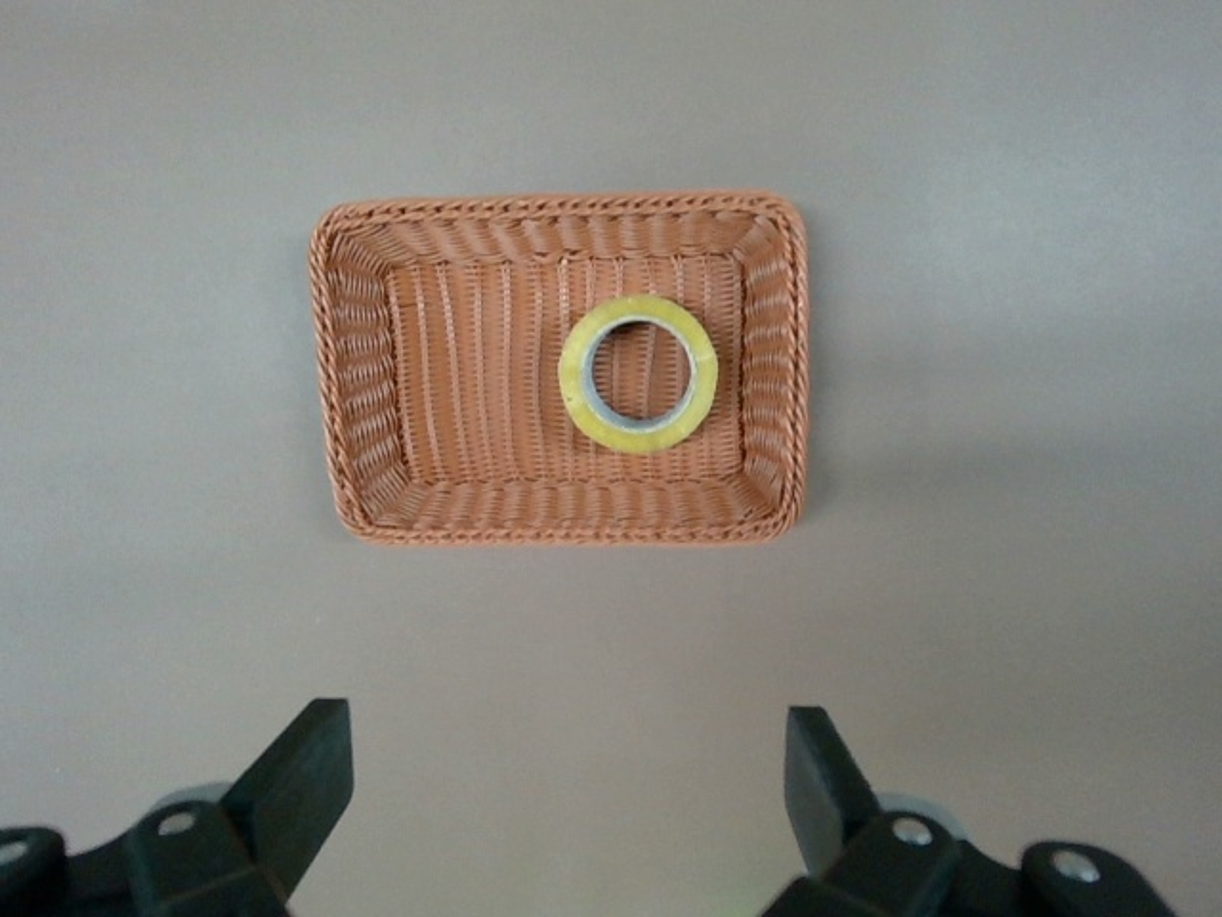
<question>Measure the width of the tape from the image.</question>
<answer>111 millimeters</answer>
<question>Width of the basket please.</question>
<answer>241 millimeters</answer>
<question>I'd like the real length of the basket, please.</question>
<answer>343 millimeters</answer>
